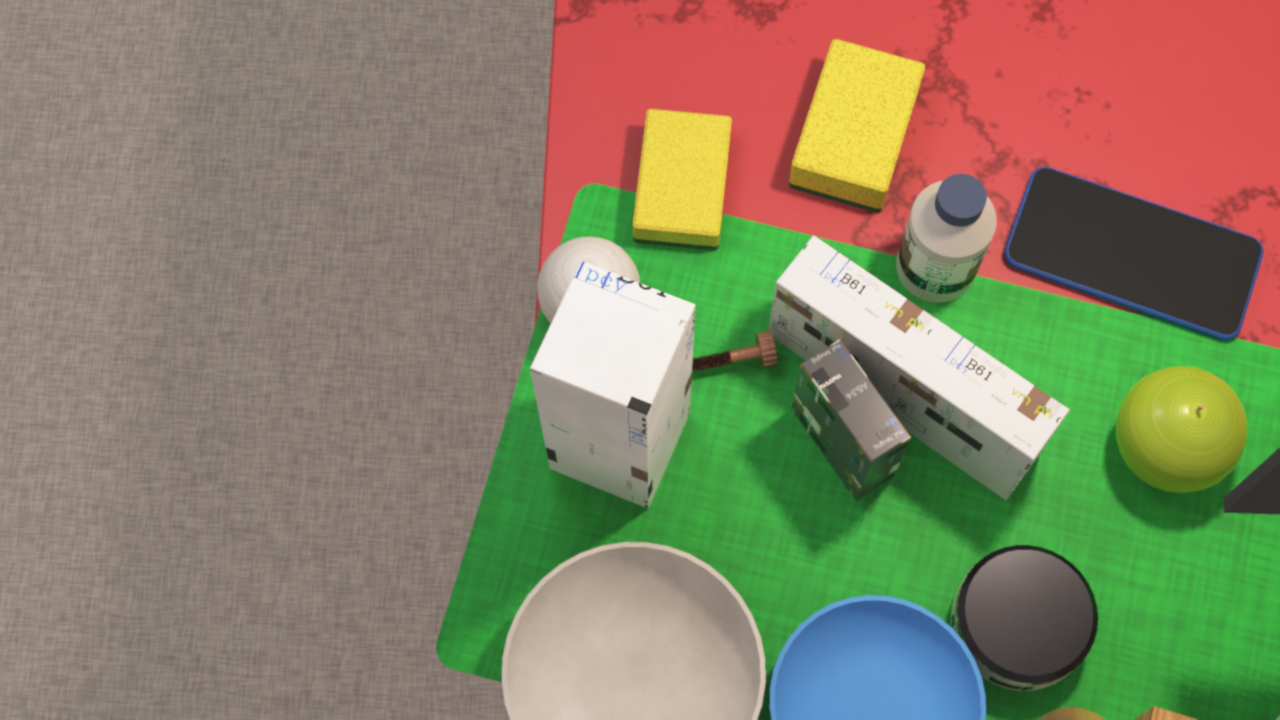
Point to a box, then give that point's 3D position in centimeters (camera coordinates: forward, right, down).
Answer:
[917, 367], at (107.9, 16.7, 0.5)

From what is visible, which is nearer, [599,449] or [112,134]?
[599,449]

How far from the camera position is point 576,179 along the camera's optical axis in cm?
122.6

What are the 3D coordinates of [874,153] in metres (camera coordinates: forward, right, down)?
(1.189, 0.155, -0.137)

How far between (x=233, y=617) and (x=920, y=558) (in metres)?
1.157

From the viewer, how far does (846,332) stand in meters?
1.091

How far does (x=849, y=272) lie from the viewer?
43.34 inches

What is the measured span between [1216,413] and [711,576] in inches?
12.65

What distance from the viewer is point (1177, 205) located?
3.985ft

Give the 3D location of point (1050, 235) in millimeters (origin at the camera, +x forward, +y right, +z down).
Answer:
(1198, 274, -83)

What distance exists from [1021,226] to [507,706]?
46.5 cm

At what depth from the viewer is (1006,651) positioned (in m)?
1.076

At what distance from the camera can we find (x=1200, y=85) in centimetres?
124.5

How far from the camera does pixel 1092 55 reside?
49.38 inches

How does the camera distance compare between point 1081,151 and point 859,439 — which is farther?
point 1081,151

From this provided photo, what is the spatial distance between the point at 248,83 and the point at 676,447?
133.5 cm

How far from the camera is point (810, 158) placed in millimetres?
1188

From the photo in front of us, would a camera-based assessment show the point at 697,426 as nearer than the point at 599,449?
No
